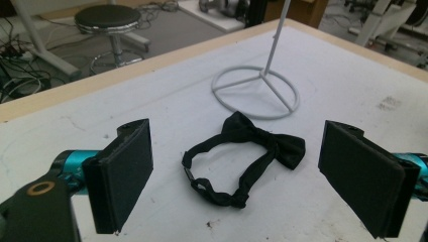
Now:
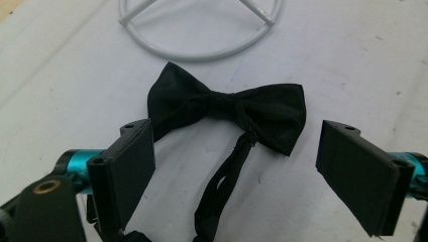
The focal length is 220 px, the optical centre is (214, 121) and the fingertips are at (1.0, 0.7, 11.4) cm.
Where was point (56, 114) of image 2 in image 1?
[166, 118]
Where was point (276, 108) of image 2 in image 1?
[289, 144]
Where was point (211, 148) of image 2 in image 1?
[251, 156]
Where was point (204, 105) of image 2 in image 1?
[252, 132]
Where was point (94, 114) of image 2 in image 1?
[188, 124]
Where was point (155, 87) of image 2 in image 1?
[229, 119]
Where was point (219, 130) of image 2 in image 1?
[257, 149]
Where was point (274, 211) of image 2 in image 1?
[281, 194]
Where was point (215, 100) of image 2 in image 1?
[259, 131]
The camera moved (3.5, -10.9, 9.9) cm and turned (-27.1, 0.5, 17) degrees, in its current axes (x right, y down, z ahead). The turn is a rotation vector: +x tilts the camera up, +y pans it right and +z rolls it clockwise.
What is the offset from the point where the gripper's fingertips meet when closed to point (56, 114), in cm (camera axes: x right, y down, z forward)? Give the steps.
In image 1: (166, 118)
Lens distortion: small
With the camera's turn undone = (166, 118) rotated by (27.1, -0.5, -17) degrees = (143, 24)
Shift in y = 24 - 114 = -90 px
Pixels from centre = 24 - 121 = -97 px
Depth = (focal length * move down - pixels from centre * move ahead) / shift = (220 * (-10.9) - (-97) * 9.9) / (-90) = (-2398 - (-960.3)) / (-90) = -1437.7 / (-90) = 16.0 cm
Right of the camera = (x - centre x) * depth / focal length = (56 - 214) * 16.0 / 220 = -11.5 cm
Down from the camera = (y - centre y) * depth / focal length = (114 - 121) * 16.0 / 220 = -0.5 cm
Offset = (right, down, depth) - fingertips = (-11.5, -0.5, 16.0) - (1.0, 0.7, 11.4) = (-12.5, -1.2, 4.6) cm
Would closing now pinch that exact spot? no
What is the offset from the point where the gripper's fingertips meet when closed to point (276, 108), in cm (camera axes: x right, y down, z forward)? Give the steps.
In image 1: (289, 144)
Lens distortion: small
With the camera's turn undone = (289, 144) rotated by (27.1, -0.5, -17) degrees = (281, 12)
Shift in y = 12 - 108 = -96 px
Pixels from centre = 12 - 121 = -109 px
Depth = (focal length * move down - pixels from centre * move ahead) / shift = (220 * (-10.9) - (-109) * 9.9) / (-96) = (-2398 - (-1079.1)) / (-96) = -1318.9 / (-96) = 13.7 cm
Right of the camera = (x - centre x) * depth / focal length = (276 - 214) * 13.7 / 220 = 3.9 cm
Down from the camera = (y - centre y) * depth / focal length = (108 - 121) * 13.7 / 220 = -0.8 cm
Offset = (right, down, depth) - fingertips = (3.9, -0.8, 13.7) - (1.0, 0.7, 11.4) = (2.9, -1.5, 2.3) cm
Would closing now pinch that exact spot? no
